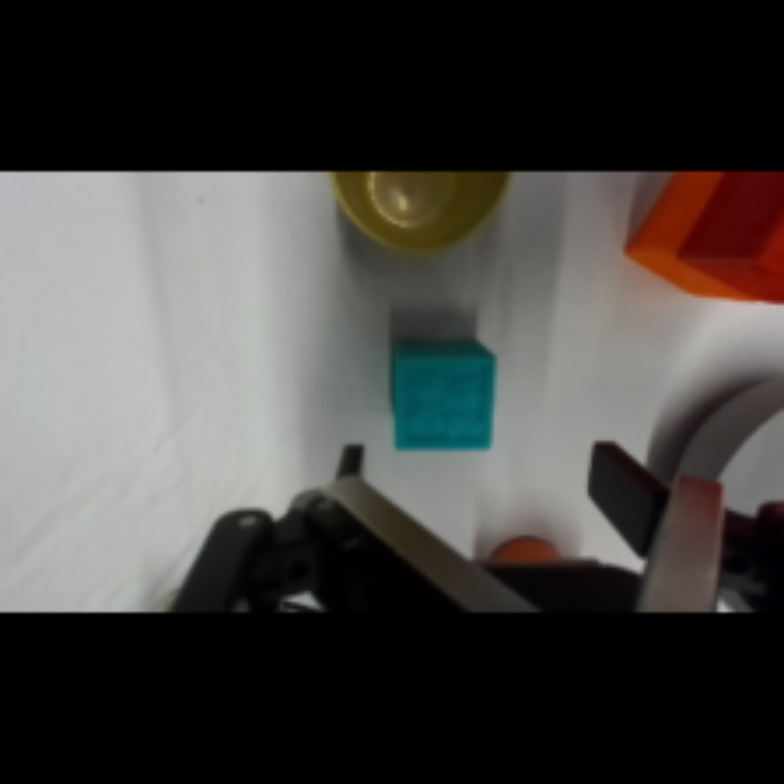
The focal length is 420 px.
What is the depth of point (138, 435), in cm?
29.0
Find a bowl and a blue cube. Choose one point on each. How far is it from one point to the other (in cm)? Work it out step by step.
Bowl: pixel (400, 211), depth ≈ 25.2 cm
Blue cube: pixel (446, 393), depth ≈ 23.4 cm
Offset in the image plane ≈ 11.2 cm
Depth offset = 25.2 - 23.4 = 1.8 cm
Straight-line distance = √(offset in the image plane² + depth offset²) = √(11.2² + 1.8²) = 11.3 cm
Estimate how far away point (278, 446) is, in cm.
29.4
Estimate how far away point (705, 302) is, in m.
0.27
